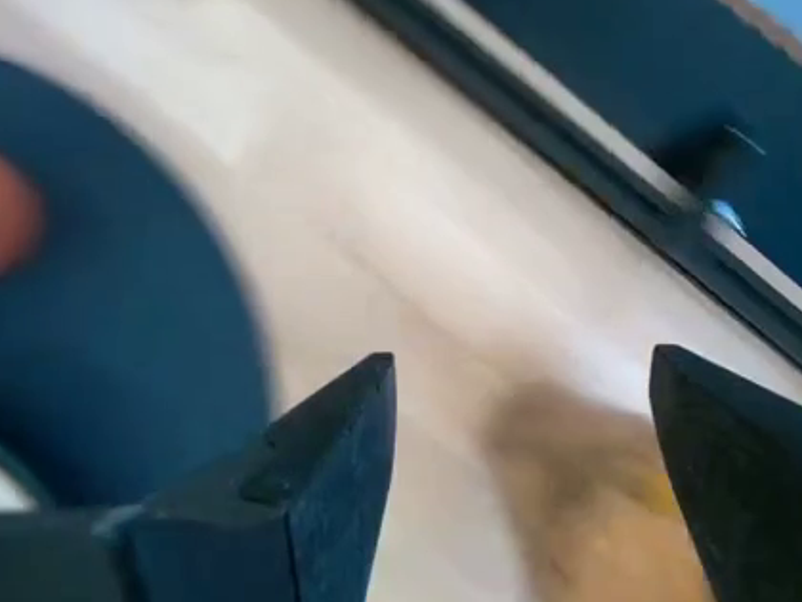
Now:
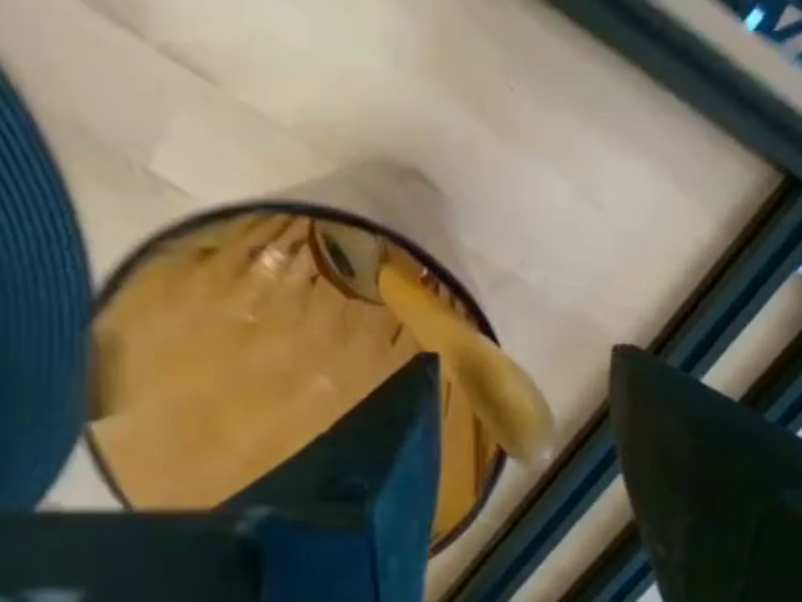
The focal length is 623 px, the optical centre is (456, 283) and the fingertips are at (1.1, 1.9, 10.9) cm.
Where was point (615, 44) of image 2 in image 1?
[737, 310]
